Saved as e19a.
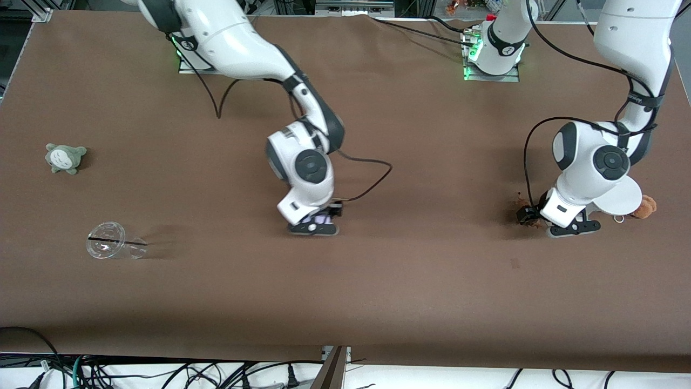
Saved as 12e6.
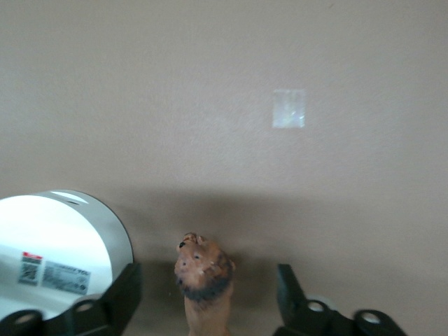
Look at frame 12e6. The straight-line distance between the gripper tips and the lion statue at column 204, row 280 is two centimetres.
